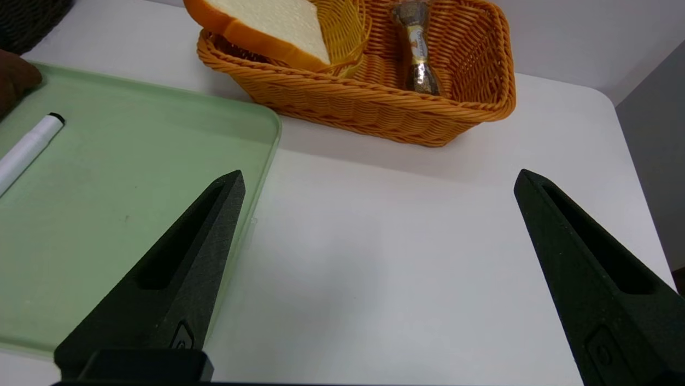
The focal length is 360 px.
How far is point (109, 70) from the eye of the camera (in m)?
0.41

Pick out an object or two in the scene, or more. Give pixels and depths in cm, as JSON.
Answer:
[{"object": "bread slice", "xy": [268, 18], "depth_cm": 32.2}, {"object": "wrapped snack", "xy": [416, 57], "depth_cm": 38.2}, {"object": "marker", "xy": [22, 150], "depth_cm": 32.5}, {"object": "tray", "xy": [131, 178], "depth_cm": 33.5}]

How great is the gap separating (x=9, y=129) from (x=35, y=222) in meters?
0.12

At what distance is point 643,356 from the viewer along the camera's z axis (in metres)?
0.06

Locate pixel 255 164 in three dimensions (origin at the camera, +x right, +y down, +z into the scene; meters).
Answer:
(-0.087, -0.028, 0.357)

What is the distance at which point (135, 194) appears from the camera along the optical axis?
326mm

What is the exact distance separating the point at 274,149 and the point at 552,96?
37.0 centimetres

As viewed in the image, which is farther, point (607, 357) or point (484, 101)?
point (484, 101)

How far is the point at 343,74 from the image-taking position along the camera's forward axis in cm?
32.7

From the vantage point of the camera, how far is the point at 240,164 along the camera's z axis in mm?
355

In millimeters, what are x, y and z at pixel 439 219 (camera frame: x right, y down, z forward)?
(94, 26, 345)

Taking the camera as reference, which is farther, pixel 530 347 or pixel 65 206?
pixel 65 206

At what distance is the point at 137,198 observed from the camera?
0.32m

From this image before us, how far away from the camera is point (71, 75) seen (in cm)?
39.4

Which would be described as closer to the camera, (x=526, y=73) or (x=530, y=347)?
(x=530, y=347)

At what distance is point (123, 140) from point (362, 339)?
0.983 feet

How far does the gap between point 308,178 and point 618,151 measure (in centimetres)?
37.6

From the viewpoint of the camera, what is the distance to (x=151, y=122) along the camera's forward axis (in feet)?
1.22
